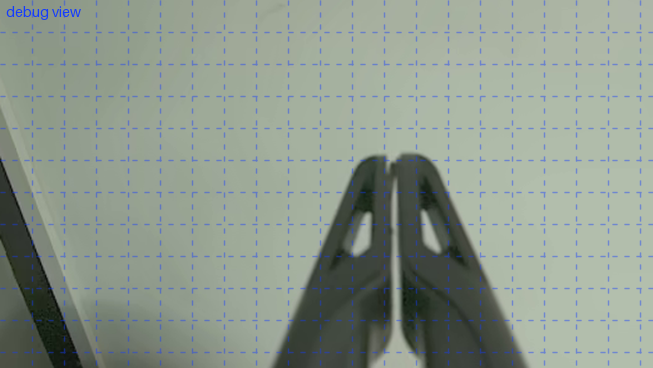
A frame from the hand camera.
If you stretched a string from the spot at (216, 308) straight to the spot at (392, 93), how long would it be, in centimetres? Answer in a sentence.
From the spot at (216, 308) to the spot at (392, 93) it is 38.5 centimeters.
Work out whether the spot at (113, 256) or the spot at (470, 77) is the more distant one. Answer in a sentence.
When the spot at (113, 256) and the spot at (470, 77) are compared by camera distance, the farther is the spot at (113, 256).
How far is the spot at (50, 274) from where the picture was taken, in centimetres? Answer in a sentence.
The camera sees the spot at (50, 274) at a depth of 80.0 centimeters.
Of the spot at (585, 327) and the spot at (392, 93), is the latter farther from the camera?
no
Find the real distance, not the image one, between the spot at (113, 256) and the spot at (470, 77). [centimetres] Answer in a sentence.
As the crow flies, the spot at (113, 256) to the spot at (470, 77) is 49.2 centimeters.
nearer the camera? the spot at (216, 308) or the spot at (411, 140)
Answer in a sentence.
Of the spot at (216, 308) and the spot at (411, 140), the shallower in depth is the spot at (411, 140).
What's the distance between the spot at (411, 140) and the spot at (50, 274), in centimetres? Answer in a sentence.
The distance separating the spot at (411, 140) and the spot at (50, 274) is roughly 48.4 centimeters.
